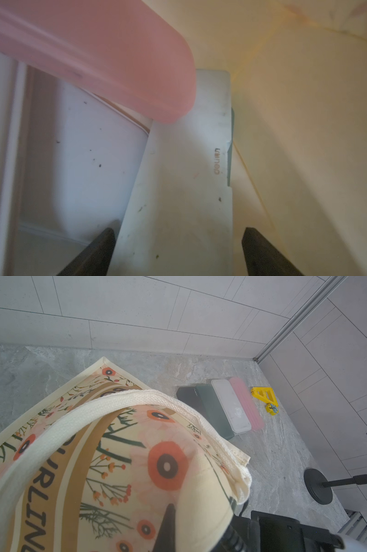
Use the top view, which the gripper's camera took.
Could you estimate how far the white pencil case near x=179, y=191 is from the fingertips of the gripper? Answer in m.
0.023 meters
